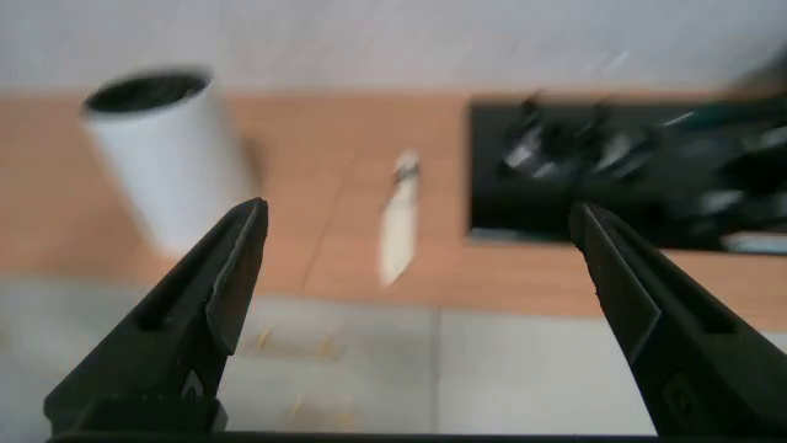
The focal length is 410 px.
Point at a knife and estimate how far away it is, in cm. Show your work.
Location: (399, 217)
Endpoints: (381, 216), (418, 220)
Apparent size = √((418 − 381)² + (220 − 216)²) = 37 px
True size ≈ 4.7 cm
Depth = focal length × true size / apparent size = 410 × 4.7 / 37 = 52.1 cm
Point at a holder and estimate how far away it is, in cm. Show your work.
Location: (162, 153)
Endpoints: (121, 181), (229, 120)
Apparent size = √((229 − 121)² + (181 − 120)²) = 124 px
True size ≈ 14.3 cm
Depth = focal length × true size / apparent size = 410 × 14.3 / 124 = 47.3 cm
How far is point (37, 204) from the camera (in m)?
0.629
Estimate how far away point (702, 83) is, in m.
0.779
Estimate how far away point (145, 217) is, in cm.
46.8
